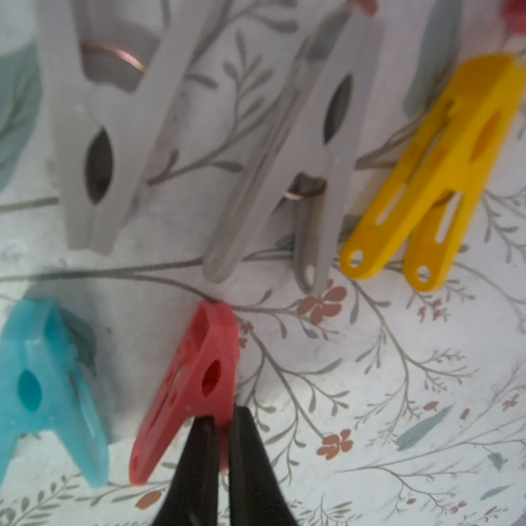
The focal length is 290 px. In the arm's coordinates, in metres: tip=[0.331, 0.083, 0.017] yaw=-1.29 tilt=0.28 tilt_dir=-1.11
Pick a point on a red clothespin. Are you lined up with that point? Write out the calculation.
Red clothespin: at (201, 377)
Going straight down, the gripper lands at: (220, 409)
Error right in the image: about -0.009 m
Error up in the image: about 0.027 m
Image right, in the arm's axes = (cos(yaw), sin(yaw)) = (cos(-1.29), sin(-1.29)) = (0.277, -0.961)
Image up, in the arm's axes = (-sin(yaw), cos(yaw)) = (0.961, 0.277)
Move = error right * image right + error up * image up = -0.009 * (0.277, -0.961) + 0.027 * (0.961, 0.277) = (0.023, 0.016) m
Target = tip + move = (0.331, 0.083) + (0.023, 0.016) = (0.354, 0.099) m
Distance to move = sqrt(0.023^2 + 0.016^2) = 0.028 m
Lined up (within 0.02 m)? 0.028 >= 0.02, so no
